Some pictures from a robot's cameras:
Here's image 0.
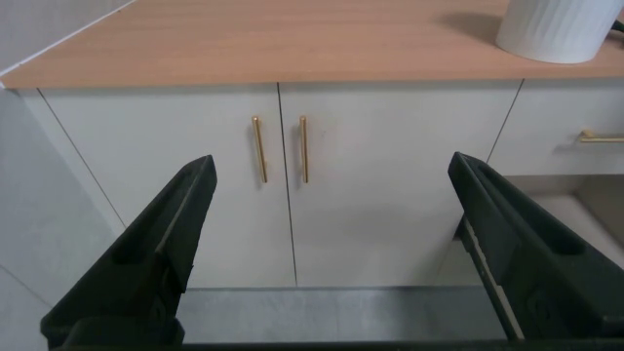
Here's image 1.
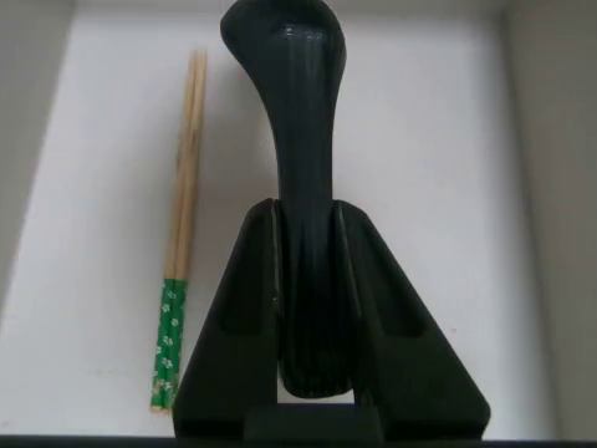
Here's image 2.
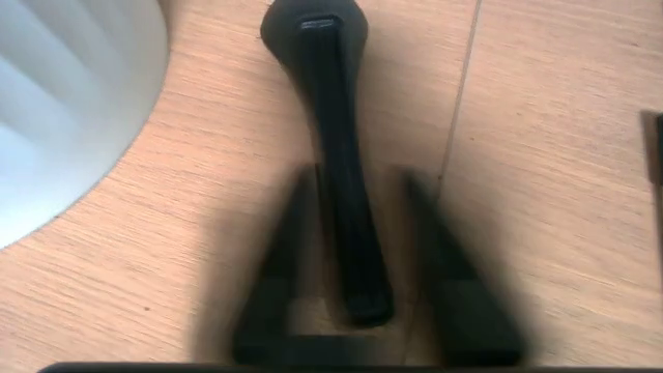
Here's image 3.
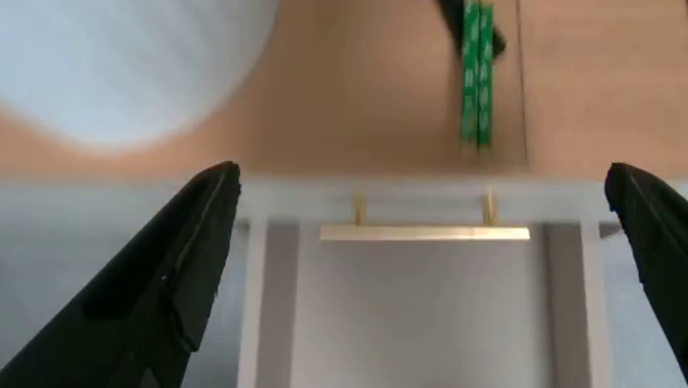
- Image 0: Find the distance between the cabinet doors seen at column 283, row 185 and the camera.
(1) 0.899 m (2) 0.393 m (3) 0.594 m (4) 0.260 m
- 3
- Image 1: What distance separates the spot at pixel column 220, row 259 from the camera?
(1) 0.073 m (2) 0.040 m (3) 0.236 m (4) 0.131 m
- 3
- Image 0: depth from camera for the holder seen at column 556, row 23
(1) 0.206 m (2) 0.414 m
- 2
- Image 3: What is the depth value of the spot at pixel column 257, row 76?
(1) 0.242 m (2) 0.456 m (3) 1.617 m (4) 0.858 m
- 1
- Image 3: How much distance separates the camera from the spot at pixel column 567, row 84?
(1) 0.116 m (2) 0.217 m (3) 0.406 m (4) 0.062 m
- 2
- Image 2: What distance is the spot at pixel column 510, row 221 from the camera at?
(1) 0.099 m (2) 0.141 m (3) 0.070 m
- 2
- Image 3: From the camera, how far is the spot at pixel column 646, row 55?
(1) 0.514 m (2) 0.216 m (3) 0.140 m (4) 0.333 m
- 2
